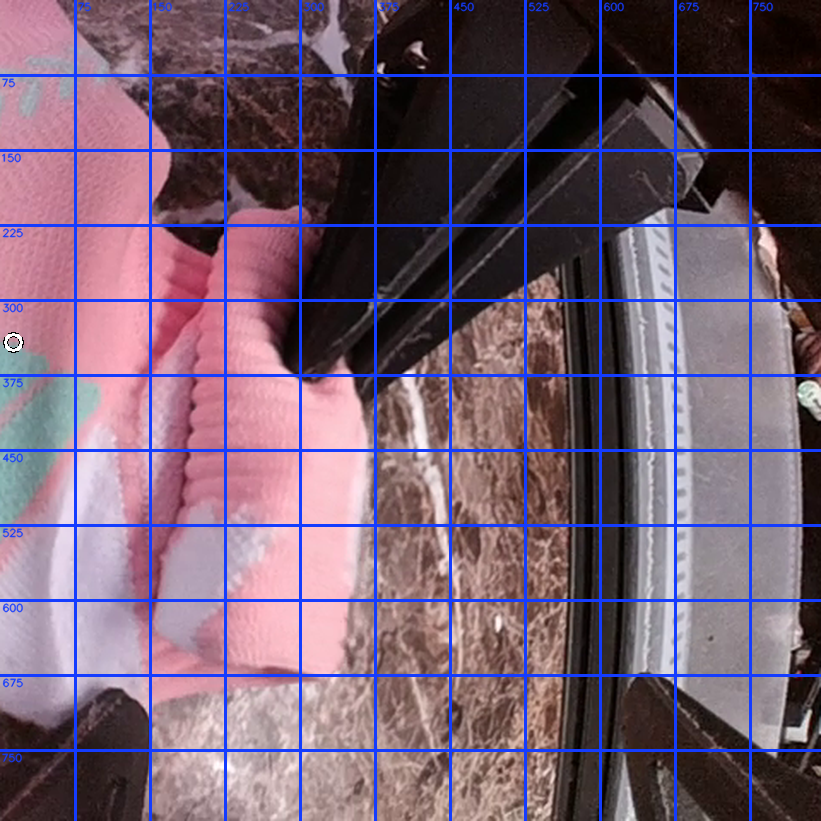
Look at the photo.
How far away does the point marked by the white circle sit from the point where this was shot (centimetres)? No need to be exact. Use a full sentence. Relative to the camera, the point marked by the white circle sits at a depth of 8 centimetres.
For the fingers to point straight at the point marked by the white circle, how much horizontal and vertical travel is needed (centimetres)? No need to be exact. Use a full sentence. Getting the TCP in line with the point marked by the white circle takes 6 centimetres left and 6 centimetres up.
